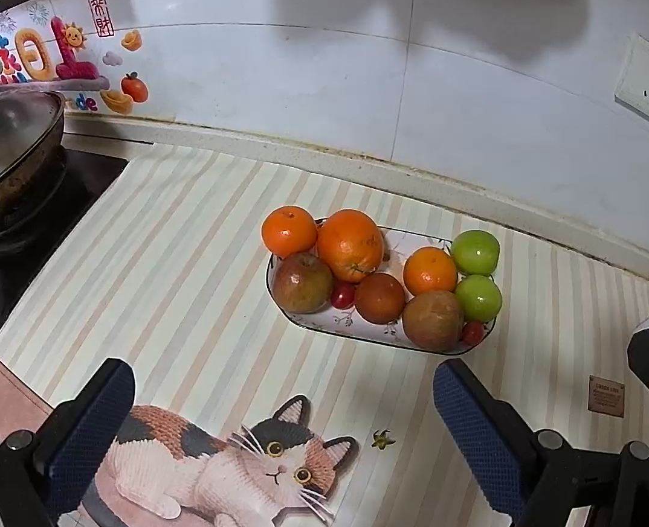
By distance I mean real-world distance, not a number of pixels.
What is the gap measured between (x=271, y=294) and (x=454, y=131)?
313mm

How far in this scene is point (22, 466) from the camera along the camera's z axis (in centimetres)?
5.0

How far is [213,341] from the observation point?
40.3 cm

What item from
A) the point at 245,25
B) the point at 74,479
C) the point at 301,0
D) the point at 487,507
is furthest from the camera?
the point at 245,25

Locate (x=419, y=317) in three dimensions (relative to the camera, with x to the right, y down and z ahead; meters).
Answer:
(0.095, 0.054, 0.362)

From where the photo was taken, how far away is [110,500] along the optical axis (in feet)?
0.923

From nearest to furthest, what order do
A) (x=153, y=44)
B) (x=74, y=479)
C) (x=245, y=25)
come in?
(x=74, y=479)
(x=245, y=25)
(x=153, y=44)

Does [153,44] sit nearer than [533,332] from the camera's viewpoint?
No

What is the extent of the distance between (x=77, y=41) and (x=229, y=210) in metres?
0.438

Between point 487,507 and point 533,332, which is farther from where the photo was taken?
point 533,332

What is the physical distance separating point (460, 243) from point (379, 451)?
24.7 centimetres

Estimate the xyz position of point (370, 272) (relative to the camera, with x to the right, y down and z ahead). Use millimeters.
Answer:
(51, 10, 405)

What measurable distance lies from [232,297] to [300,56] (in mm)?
319

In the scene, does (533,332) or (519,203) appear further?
(519,203)

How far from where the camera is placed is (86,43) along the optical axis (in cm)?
46.4

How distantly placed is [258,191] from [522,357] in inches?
17.08

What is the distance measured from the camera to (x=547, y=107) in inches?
14.39

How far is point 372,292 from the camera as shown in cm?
38.6

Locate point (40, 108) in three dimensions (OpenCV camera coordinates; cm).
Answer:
(-44.4, -24.9, 42.4)

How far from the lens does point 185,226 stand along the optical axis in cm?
50.0

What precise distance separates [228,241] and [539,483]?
469 millimetres

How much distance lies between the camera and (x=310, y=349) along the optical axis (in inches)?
15.90

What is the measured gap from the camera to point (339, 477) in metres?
0.324
